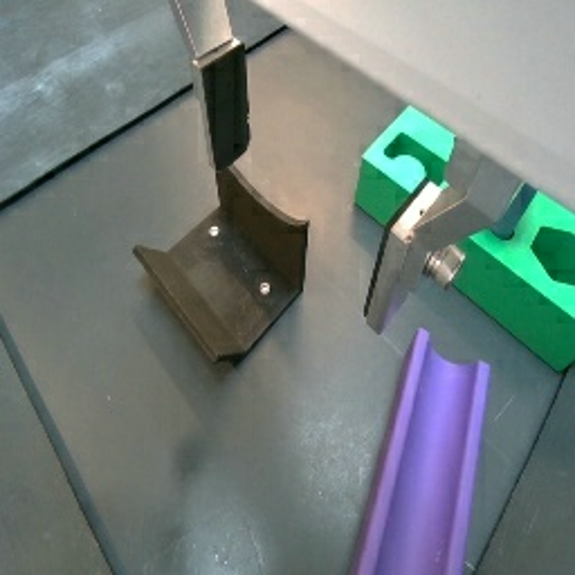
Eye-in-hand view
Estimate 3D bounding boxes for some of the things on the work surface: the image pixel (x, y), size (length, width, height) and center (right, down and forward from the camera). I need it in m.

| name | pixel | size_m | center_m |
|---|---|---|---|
| black plastic bracket | [241, 268] | [0.118, 0.106, 0.060] | [-0.062, -0.017, 0.319] |

